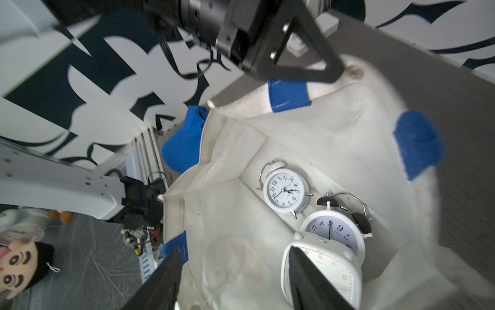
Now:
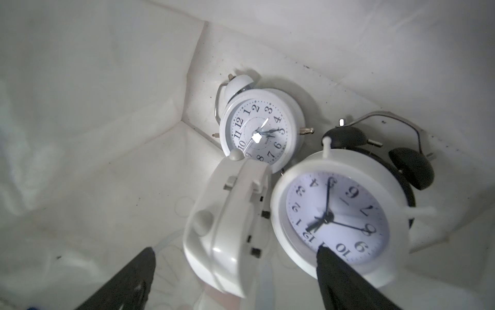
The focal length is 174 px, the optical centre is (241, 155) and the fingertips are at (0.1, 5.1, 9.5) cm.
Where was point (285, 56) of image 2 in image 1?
[300, 157]
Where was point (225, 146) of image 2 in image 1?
[266, 194]
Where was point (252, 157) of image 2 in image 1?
[279, 202]
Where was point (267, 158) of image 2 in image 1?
[287, 204]
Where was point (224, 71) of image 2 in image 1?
[269, 157]
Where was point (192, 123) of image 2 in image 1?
[243, 181]
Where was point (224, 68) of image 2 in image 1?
[270, 156]
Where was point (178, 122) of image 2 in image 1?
[237, 178]
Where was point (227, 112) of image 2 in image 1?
[269, 177]
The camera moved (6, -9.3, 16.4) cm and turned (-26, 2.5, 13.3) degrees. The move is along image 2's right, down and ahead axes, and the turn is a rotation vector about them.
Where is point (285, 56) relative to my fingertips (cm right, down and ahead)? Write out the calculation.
Same point in image 1: (300, 157)
Lens distortion: small
Corrected for the turn = (300, 157) rotated by (26, -2.5, -13.3) degrees = (287, 59)
Disparity in y = 59 - 56 = 3 px, too small to triangulate
Estimated depth ≈ 17.3 cm
Right of the camera ≈ 4.4 cm
Down from the camera ≈ -9.3 cm
Offset = (right, down, depth) - fingertips = (4.4, -9.3, 17.3) - (0.1, 5.1, 9.5) = (4.3, -14.4, 7.8) cm
Between the fingers? no
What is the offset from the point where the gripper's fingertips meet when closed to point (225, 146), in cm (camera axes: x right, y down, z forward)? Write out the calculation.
Same point in image 1: (266, 194)
Lens distortion: small, but non-square pixels can throw off triangulation
Estimated depth ≈ 19.5 cm
Right of the camera = (x - centre x) · depth / focal length = (225 - 241) · 19.5 / 174 = -1.8 cm
Down from the camera = (y - centre y) · depth / focal length = (146 - 155) · 19.5 / 174 = -1.0 cm
Offset = (right, down, depth) - fingertips = (-1.8, -1.0, 19.5) - (0.1, 5.1, 9.5) = (-1.9, -6.1, 10.0) cm
Between the fingers? no
